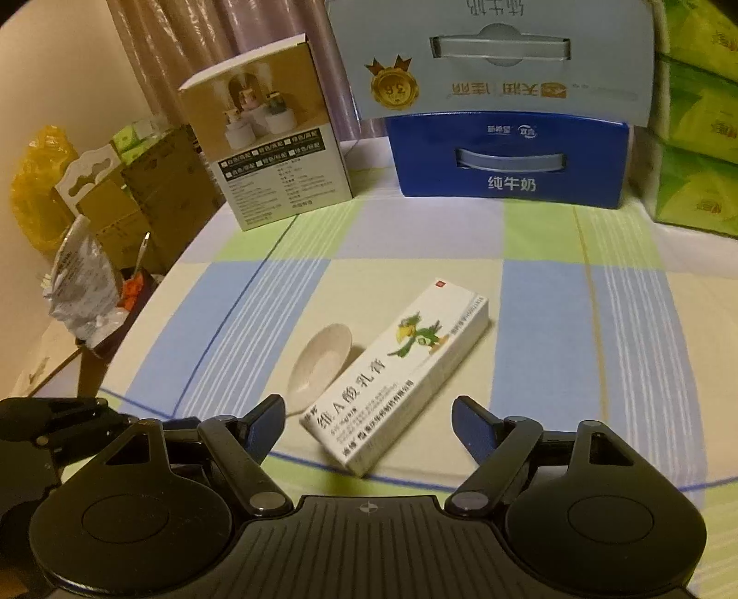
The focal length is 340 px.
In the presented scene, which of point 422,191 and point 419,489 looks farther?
point 422,191

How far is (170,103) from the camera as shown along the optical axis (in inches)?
47.93

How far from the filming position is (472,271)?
0.255 metres

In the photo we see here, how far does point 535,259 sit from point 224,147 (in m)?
0.305

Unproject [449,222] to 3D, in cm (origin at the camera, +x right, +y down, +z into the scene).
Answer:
(7.4, -8.8, 30.0)

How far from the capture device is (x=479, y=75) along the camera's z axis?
22.1cm

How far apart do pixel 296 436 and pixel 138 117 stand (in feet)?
6.081

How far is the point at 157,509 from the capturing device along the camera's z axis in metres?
0.046

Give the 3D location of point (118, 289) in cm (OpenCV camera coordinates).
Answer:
(-72.3, -8.6, 81.5)

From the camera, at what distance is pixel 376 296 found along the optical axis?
0.853 feet

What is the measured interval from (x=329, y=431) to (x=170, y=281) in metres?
0.293

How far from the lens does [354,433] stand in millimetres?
165

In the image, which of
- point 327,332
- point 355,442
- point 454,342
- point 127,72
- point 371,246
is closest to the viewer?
point 355,442

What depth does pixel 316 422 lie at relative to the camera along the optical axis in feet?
0.569

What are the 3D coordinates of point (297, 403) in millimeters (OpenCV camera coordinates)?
(-45, 54, 214)

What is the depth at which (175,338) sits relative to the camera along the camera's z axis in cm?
28.4

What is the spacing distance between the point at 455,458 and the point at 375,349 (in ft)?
0.249

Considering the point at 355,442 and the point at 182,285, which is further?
the point at 182,285

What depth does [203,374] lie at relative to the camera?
25.0 cm

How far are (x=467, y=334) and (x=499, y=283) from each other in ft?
0.223

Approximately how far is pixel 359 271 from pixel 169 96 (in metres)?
1.656

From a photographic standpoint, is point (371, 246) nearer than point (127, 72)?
Yes

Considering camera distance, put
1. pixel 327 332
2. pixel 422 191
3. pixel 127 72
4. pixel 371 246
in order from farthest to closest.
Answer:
pixel 127 72
pixel 422 191
pixel 371 246
pixel 327 332
